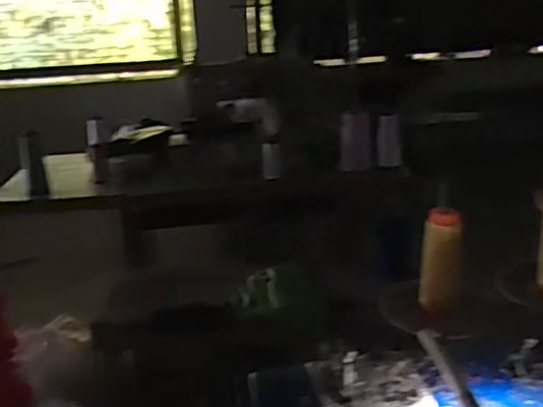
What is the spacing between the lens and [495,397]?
367 millimetres

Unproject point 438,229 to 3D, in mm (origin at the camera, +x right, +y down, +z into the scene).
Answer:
(170, 27, 641)

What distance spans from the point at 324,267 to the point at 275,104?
1.658 feet

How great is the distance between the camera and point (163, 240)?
210.2cm

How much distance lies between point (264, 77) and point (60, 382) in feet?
3.729

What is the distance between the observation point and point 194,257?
2.001 meters

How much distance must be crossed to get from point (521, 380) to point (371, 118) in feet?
5.234

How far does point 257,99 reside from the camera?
6.114ft

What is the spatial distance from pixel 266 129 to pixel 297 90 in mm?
147

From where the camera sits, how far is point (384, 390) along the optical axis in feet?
1.211

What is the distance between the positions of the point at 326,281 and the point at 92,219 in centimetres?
86.4

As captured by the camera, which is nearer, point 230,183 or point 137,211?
point 230,183

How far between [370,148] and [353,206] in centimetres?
17.8

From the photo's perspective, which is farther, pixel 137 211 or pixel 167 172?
pixel 137 211

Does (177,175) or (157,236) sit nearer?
(177,175)

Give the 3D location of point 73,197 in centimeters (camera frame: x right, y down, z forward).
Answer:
(-61.7, -2.0, 191.5)

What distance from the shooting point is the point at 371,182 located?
1.834 m

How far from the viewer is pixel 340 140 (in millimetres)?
1843

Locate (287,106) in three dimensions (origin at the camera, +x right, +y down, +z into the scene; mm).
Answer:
(48, -290, 1862)

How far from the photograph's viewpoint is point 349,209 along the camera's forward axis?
6.096 feet

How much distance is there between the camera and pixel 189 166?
1895mm
